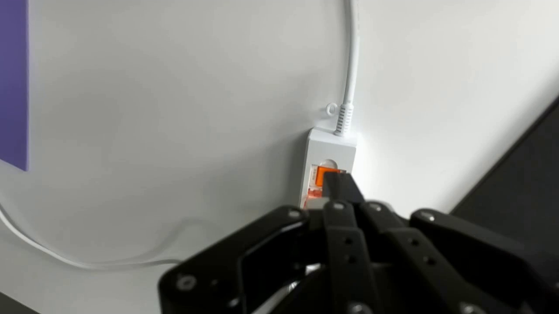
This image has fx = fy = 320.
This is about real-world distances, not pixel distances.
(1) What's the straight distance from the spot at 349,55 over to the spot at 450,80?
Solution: 94 millimetres
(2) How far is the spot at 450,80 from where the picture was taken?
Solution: 294 millimetres
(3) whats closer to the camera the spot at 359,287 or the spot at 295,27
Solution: The spot at 359,287
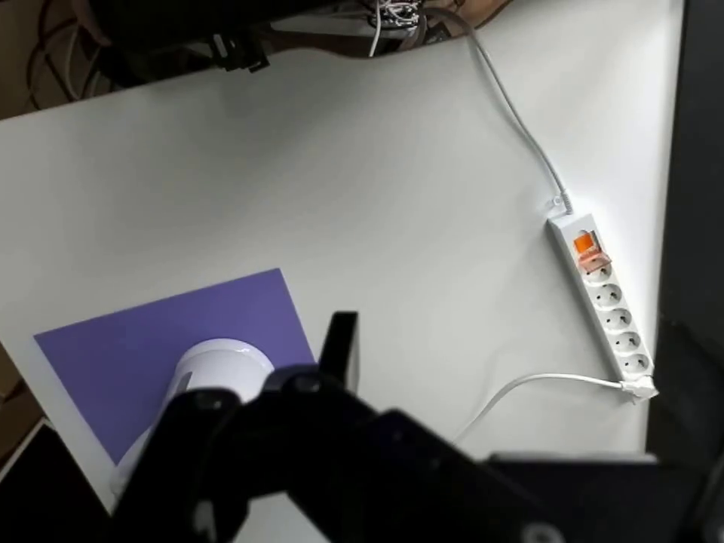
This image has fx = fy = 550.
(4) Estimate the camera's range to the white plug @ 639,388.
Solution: 811 millimetres
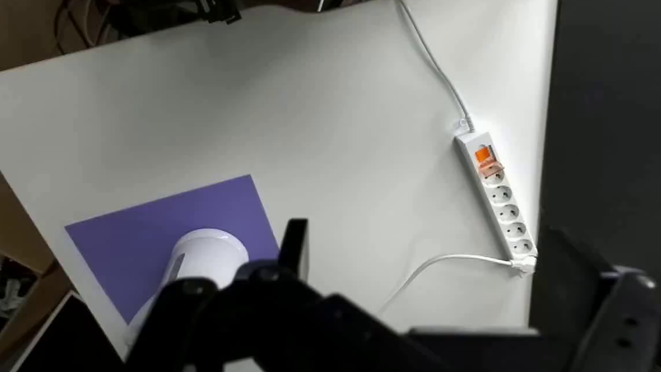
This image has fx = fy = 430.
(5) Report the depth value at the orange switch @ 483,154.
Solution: 724 millimetres
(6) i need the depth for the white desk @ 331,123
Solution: 708 millimetres
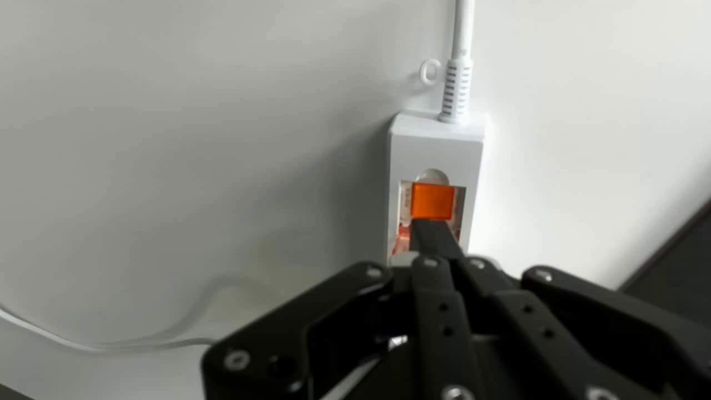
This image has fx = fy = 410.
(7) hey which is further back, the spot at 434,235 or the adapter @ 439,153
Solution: The adapter @ 439,153
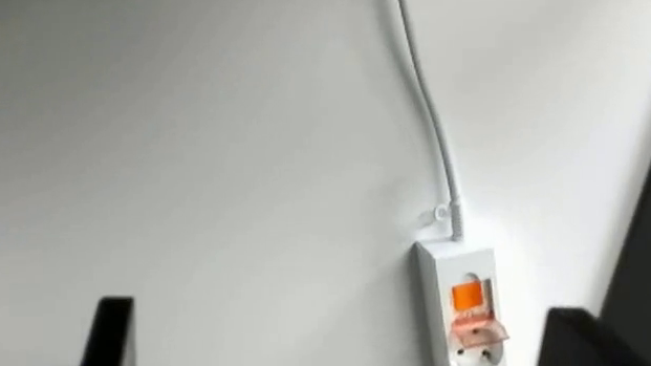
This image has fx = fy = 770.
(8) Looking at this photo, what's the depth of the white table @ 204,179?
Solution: 577 millimetres
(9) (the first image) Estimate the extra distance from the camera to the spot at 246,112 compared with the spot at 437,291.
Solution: 277 millimetres
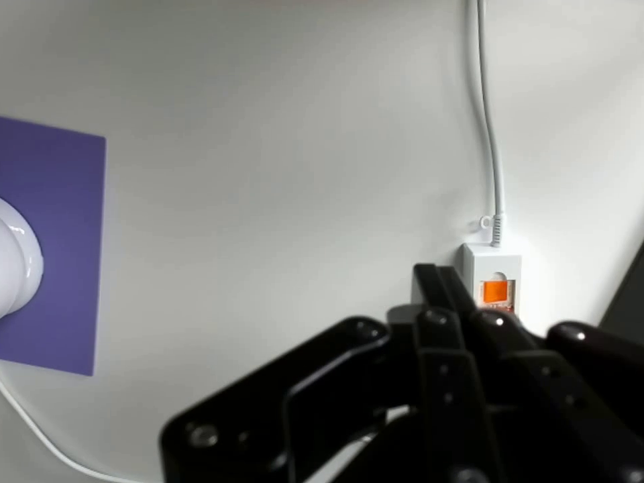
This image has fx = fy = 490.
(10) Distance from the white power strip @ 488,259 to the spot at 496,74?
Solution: 168 millimetres
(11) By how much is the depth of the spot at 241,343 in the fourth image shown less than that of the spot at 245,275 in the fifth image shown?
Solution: 513 millimetres
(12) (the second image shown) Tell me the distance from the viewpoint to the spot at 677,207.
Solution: 720 millimetres
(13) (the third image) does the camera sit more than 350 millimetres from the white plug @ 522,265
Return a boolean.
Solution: True
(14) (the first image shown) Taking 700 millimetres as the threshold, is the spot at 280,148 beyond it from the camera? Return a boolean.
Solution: False
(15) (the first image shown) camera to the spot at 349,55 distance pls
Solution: 304 millimetres
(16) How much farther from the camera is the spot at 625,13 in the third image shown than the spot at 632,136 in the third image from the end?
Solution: 455 millimetres
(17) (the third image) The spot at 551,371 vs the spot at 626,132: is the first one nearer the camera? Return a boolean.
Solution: True
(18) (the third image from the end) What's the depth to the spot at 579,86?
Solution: 212 millimetres
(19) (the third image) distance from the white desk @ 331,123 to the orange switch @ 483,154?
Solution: 267 millimetres
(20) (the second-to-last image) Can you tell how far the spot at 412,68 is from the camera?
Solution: 588 millimetres
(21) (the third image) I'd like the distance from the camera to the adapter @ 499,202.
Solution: 774 millimetres
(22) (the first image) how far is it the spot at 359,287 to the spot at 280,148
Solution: 286 millimetres
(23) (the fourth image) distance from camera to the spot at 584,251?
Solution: 253 millimetres
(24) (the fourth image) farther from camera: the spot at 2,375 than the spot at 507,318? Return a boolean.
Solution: True
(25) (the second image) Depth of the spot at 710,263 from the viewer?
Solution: 757 millimetres
